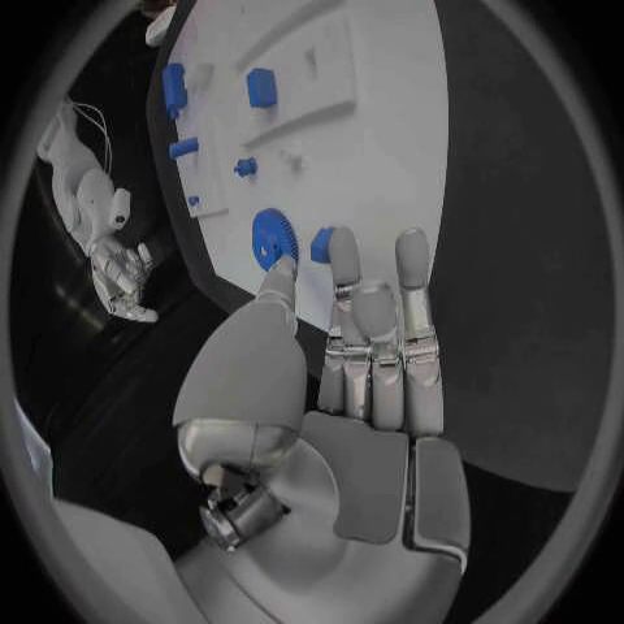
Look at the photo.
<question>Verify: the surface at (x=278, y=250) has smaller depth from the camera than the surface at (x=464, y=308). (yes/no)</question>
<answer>No.</answer>
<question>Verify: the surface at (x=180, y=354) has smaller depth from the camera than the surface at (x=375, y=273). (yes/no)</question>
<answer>No.</answer>
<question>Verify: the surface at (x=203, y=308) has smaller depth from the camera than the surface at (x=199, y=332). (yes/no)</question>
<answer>No.</answer>
